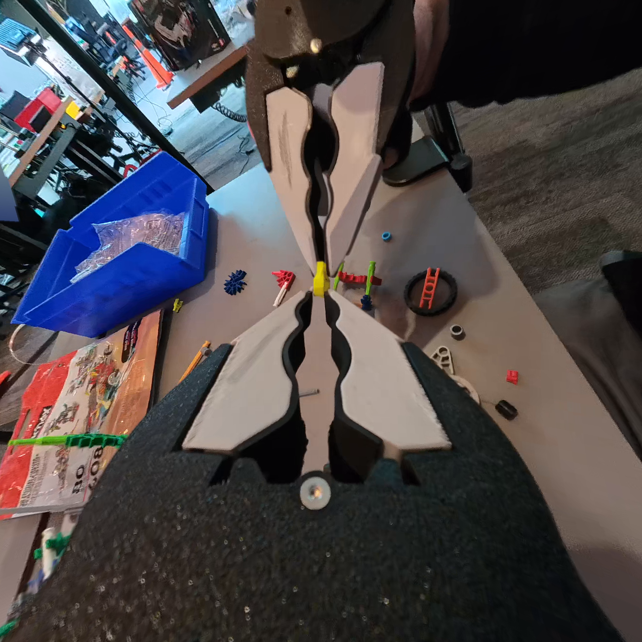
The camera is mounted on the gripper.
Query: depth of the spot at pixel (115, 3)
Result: Looks like 3.662m.
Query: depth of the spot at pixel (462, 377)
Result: Looks like 0.207m.
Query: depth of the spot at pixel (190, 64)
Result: Looks like 1.307m.
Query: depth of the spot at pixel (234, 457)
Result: Looks like 0.062m.
